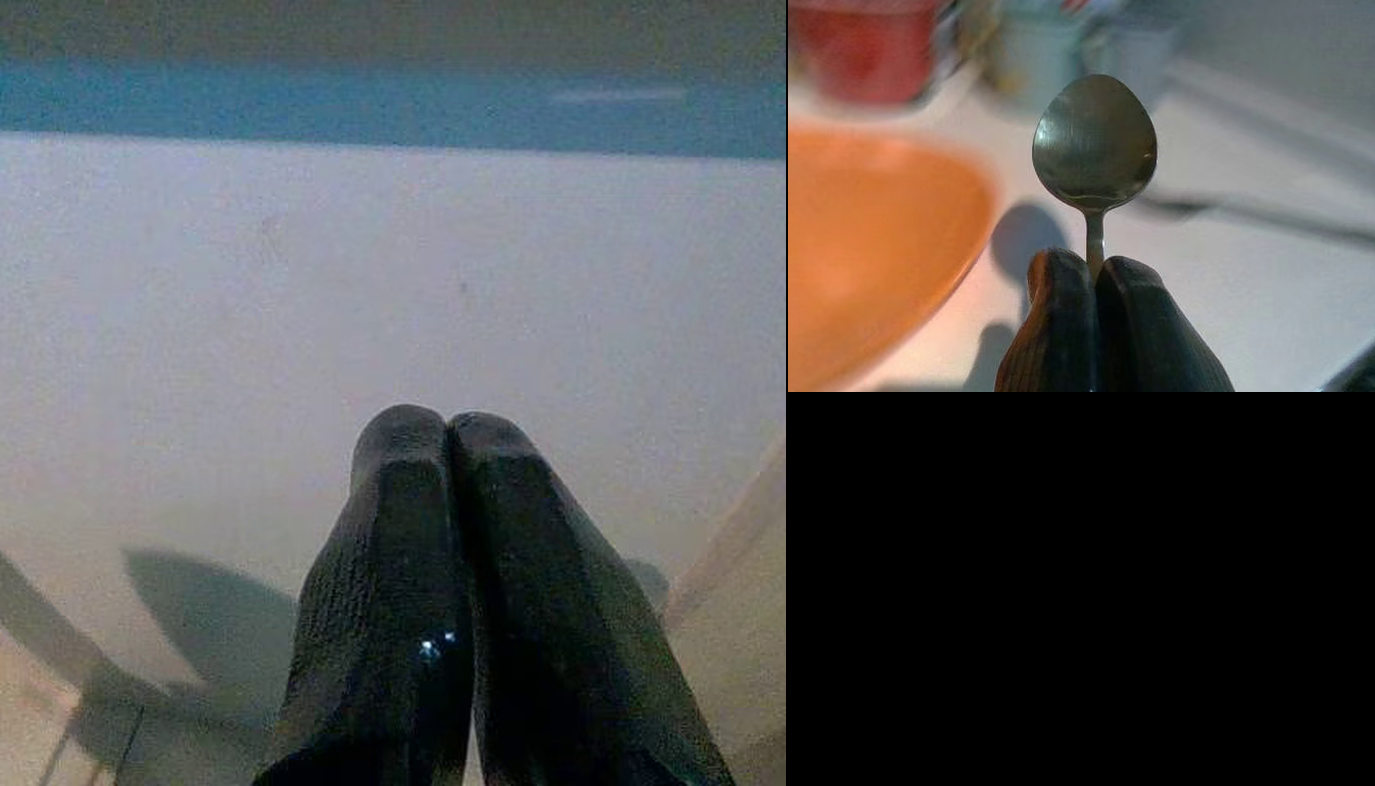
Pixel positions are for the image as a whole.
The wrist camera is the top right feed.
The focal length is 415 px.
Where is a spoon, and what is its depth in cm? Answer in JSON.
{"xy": [1095, 146], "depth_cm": 14.1}
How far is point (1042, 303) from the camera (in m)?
0.07
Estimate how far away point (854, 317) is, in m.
0.16
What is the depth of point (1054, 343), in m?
0.06
